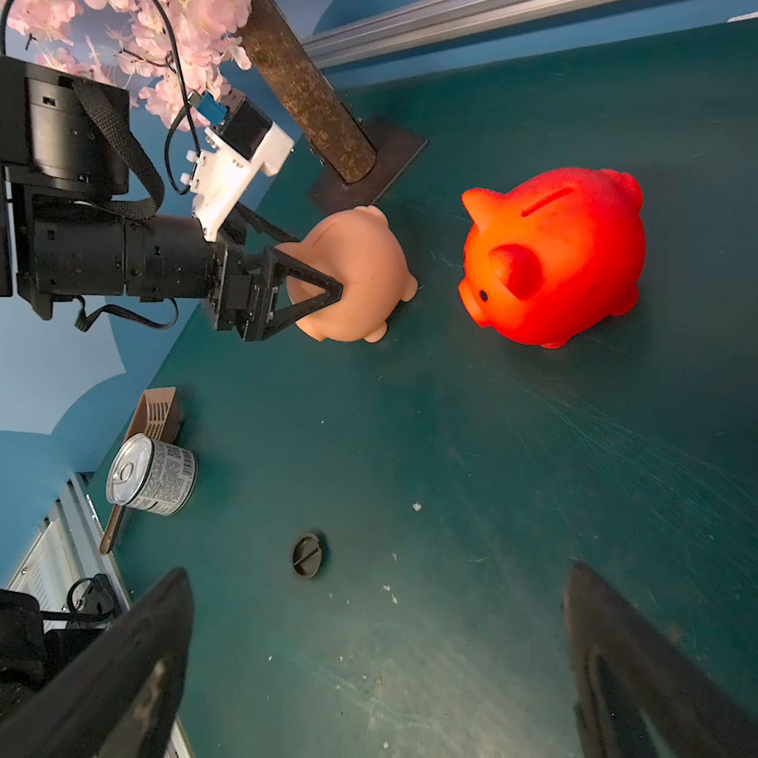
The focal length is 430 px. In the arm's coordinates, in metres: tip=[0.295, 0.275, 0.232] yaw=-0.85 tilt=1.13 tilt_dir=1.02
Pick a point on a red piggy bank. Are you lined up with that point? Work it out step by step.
Red piggy bank: pixel (554, 248)
Going straight down, the gripper lands at: (565, 640)
Offset right in the picture ~ 0.056 m, after correcting for the viewing angle (in raw pixels, the point is left of the landing spot)
Offset up in the picture ~ 0.186 m
Picture right, in the arm's axes = (cos(yaw), sin(yaw)) = (cos(-0.85), sin(-0.85)) = (0.660, -0.751)
Picture up, in the arm's axes = (-sin(yaw), cos(yaw)) = (0.751, 0.660)
Move = offset right * picture right + offset up * picture up = 0.056 * (0.660, -0.751) + 0.186 * (0.751, 0.660) = (0.177, 0.081) m
Goal = tip + move = (0.295, 0.275) + (0.177, 0.081) = (0.472, 0.356) m
Length of the move = sqrt(0.177**2 + 0.081**2) = 0.195 m
Lined up (within 0.02 m)? 0.195 >= 0.02, so no
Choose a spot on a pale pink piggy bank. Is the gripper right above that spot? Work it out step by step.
Pale pink piggy bank: pixel (352, 248)
Going straight down, the gripper lands at: (565, 640)
Offset right in the picture ~ -0.098 m
Offset up in the picture ~ 0.279 m
Picture right, in the arm's axes = (cos(yaw), sin(yaw)) = (cos(-0.85), sin(-0.85)) = (0.660, -0.751)
Picture up, in the arm's axes = (-sin(yaw), cos(yaw)) = (0.751, 0.660)
Move = offset right * picture right + offset up * picture up = -0.098 * (0.660, -0.751) + 0.279 * (0.751, 0.660) = (0.145, 0.258) m
Goal = tip + move = (0.295, 0.275) + (0.145, 0.258) = (0.440, 0.533) m
Length of the move = sqrt(0.145**2 + 0.258**2) = 0.296 m
Lined up (within 0.02 m)? 0.296 >= 0.02, so no
